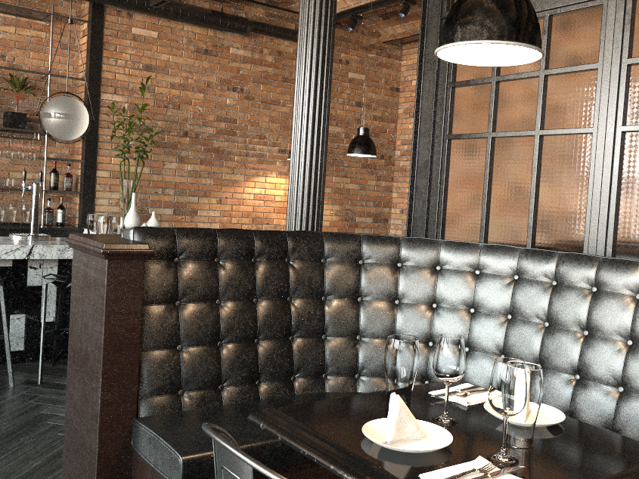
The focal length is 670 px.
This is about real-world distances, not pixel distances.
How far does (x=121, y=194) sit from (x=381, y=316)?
4.35m

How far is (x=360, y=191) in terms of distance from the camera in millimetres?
8913

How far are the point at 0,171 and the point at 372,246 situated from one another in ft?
16.5

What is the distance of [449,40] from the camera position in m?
1.74

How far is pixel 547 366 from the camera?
2706 millimetres

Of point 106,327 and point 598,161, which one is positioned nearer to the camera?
point 106,327

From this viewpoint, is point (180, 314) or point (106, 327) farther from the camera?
point (180, 314)

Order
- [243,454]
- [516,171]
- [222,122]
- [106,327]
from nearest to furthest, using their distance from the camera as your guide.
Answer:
[243,454] < [106,327] < [516,171] < [222,122]

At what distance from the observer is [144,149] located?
692cm

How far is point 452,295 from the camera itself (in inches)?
119

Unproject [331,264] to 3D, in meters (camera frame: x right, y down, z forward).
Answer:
(0.06, 0.11, 3.10)

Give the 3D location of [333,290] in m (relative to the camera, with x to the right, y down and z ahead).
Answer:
(0.07, 0.23, 3.08)

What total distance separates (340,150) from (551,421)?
695 centimetres

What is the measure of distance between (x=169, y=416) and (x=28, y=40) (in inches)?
218

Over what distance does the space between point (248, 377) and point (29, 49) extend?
17.6ft

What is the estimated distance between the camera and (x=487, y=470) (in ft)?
5.07

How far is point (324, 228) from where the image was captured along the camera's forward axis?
28.3 ft

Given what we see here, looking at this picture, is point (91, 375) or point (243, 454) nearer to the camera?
point (243, 454)

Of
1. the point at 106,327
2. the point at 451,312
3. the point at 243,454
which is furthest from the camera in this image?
the point at 451,312

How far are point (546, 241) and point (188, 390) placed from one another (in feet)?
6.15

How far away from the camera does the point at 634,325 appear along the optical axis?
2.45 metres

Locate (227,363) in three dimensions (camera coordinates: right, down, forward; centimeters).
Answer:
(-38, 51, 278)

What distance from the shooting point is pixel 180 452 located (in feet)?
7.25
